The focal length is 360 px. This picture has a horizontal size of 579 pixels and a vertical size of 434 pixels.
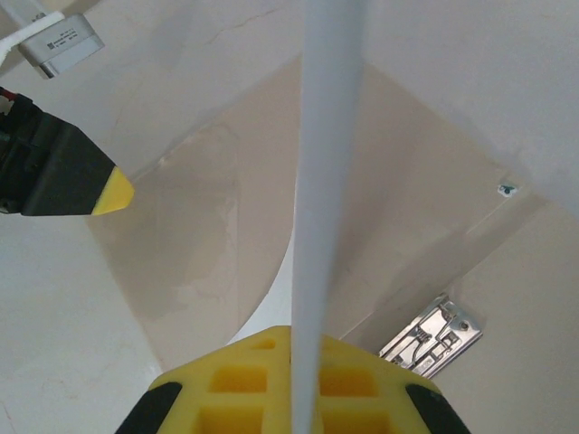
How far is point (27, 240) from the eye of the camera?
35.2cm

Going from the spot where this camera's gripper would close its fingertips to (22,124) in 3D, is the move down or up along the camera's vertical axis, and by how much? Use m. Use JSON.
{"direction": "up", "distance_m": 0.088}

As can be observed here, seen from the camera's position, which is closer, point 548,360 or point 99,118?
point 548,360

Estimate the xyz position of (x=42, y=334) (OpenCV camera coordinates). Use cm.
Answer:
(-21.6, 10.4, 31.1)

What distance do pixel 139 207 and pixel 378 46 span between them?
27.9cm

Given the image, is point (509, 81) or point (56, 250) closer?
point (509, 81)

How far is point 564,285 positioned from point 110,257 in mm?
361

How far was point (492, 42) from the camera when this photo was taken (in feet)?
1.06

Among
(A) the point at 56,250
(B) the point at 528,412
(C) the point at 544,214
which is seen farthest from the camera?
(A) the point at 56,250

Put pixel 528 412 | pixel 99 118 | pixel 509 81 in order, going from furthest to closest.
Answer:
pixel 99 118
pixel 509 81
pixel 528 412

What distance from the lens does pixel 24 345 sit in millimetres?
311

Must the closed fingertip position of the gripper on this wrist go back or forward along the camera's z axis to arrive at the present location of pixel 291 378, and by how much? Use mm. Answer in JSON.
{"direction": "back", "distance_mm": 29}

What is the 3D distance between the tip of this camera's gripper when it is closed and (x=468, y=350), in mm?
198

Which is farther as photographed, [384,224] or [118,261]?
[118,261]

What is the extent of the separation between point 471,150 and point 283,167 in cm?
15.7

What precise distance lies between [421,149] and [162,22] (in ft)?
1.13

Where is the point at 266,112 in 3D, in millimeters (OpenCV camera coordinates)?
(-21, -101, 344)

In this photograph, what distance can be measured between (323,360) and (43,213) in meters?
0.21

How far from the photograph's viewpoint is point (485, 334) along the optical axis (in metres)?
0.24

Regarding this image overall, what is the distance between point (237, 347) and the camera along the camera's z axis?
7.8 cm

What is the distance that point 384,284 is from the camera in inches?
10.45

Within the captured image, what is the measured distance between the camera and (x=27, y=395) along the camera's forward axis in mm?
295

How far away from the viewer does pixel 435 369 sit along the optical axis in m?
0.24

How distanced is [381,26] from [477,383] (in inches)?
12.89

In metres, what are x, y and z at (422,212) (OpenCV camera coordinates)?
(0.105, -0.003, 0.278)

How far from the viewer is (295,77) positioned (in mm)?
352

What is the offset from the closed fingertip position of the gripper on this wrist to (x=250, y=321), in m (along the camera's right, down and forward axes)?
(-0.031, 0.048, 0.183)
